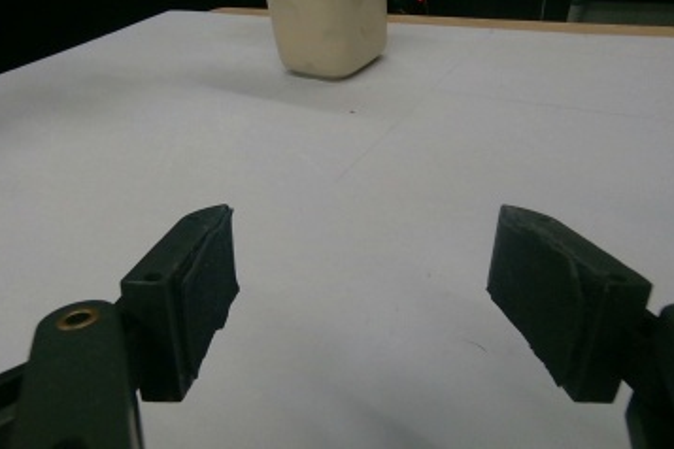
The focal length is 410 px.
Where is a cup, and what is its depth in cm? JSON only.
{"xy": [327, 33], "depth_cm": 31.8}
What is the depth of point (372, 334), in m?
0.158
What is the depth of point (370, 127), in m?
0.280
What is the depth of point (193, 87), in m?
0.380
